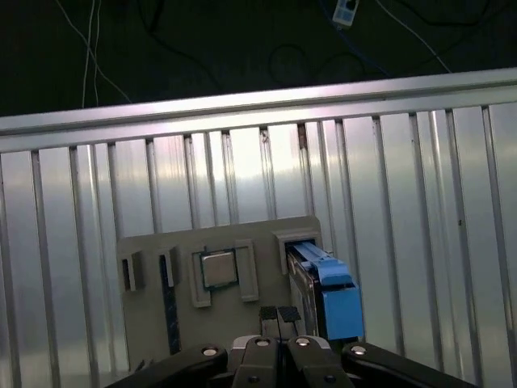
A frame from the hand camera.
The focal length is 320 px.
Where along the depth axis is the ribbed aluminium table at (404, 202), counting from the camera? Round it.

34 centimetres.

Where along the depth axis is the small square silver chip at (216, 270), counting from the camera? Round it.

31 centimetres.

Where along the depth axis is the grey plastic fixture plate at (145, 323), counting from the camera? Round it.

32 centimetres.

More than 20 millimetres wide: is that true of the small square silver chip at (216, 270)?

yes

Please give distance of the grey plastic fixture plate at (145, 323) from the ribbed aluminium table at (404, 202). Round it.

Close to 30 centimetres.

